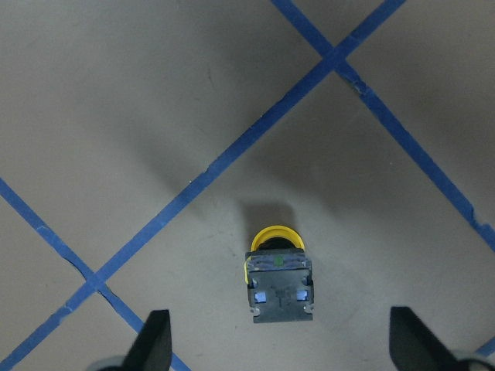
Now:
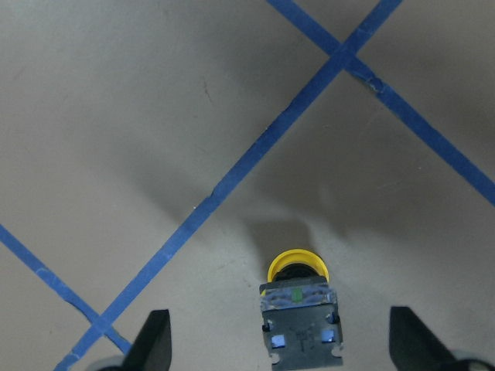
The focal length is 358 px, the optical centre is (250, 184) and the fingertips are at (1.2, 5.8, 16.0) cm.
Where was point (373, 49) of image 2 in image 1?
[360, 56]
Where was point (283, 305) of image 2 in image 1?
[266, 268]
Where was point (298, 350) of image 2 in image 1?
[277, 306]
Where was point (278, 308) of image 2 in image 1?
[262, 269]
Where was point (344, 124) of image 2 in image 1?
[330, 119]
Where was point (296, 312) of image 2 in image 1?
[277, 273]
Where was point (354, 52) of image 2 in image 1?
[344, 56]
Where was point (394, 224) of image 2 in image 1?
[364, 210]
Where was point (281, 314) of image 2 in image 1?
[264, 275]
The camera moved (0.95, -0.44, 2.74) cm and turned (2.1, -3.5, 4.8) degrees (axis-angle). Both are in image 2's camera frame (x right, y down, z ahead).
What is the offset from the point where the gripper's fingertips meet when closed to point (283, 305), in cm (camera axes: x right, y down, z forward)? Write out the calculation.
Match in image 1: (266, 268)
Lens distortion: small
Corrected for the turn = (266, 268) rotated by (-2.1, 3.5, -4.8) degrees = (296, 280)
Parallax in y = 280 - 305 = -25 px
Pixels from centre = 280 - 184 = 96 px
Depth = (focal length * move down - pixels from centre * move ahead) / parallax = (358 * (-0.44) - 96 * 2.74) / (-25) = (-157.52 - 263.04) / (-25) = -420.56 / (-25) = 16.8 cm
Right of the camera = (x - centre x) * depth / focal length = (283 - 250) * 16.8 / 358 = 1.5 cm
Down from the camera = (y - centre y) * depth / focal length = (305 - 184) * 16.8 / 358 = 5.7 cm
From the fingertips = (right, down, depth) - fingertips = (1.5, 5.7, 16.8) - (1.2, 5.8, 16.0) = (0.3, -0.1, 0.8) cm
Would closing now pinch that exact spot? maybe
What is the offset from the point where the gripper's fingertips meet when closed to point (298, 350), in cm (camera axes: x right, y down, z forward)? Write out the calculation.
Match in image 1: (277, 306)
Lens distortion: small
Corrected for the turn = (277, 306) rotated by (-2.1, 3.5, -4.8) degrees = (311, 318)
Parallax in y = 318 - 350 = -32 px
Pixels from centre = 318 - 184 = 134 px
Depth = (focal length * move down - pixels from centre * move ahead) / parallax = (358 * (-0.44) - 134 * 2.74) / (-32) = (-157.52 - 367.16) / (-32) = -524.68 / (-32) = 16.4 cm
Right of the camera = (x - centre x) * depth / focal length = (298 - 250) * 16.4 / 358 = 2.2 cm
Down from the camera = (y - centre y) * depth / focal length = (350 - 184) * 16.4 / 358 = 7.6 cm
From the fingertips = (right, down, depth) - fingertips = (2.2, 7.6, 16.4) - (1.2, 5.8, 16.0) = (1.0, 1.8, 0.4) cm
Would closing now pinch that exact spot? maybe
